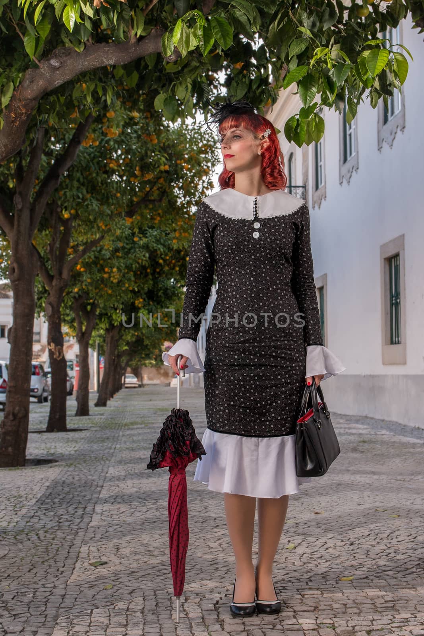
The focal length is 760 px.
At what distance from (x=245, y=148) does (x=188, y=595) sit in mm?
2106

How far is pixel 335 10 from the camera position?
172 inches

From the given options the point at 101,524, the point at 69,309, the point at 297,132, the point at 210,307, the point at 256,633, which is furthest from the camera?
the point at 210,307

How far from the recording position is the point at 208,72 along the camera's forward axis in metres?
6.94

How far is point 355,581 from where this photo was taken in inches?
147

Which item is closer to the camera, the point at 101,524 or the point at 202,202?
the point at 202,202

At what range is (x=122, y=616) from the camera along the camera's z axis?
10.7 feet

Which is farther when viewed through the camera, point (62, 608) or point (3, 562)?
point (3, 562)

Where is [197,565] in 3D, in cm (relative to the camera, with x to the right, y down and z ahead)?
(-8, 136, 418)

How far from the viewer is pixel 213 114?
144 inches

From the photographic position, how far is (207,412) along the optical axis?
3.43 m

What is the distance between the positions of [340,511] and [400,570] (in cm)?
180

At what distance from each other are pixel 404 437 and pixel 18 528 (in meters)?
7.53

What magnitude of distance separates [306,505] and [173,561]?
3094 mm

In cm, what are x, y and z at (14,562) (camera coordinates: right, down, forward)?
(-114, 141, 437)

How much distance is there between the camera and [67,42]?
482 centimetres

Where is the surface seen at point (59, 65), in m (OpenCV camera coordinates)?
(-1.02, -1.69, 5.08)

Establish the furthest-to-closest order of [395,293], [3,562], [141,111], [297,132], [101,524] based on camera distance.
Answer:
[395,293]
[141,111]
[101,524]
[3,562]
[297,132]

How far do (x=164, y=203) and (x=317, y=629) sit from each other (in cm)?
1294

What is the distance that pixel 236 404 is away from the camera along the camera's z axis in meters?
3.28

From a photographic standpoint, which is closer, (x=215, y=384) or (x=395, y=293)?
(x=215, y=384)

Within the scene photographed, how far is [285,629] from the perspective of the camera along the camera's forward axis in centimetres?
304

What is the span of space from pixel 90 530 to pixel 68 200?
815 cm
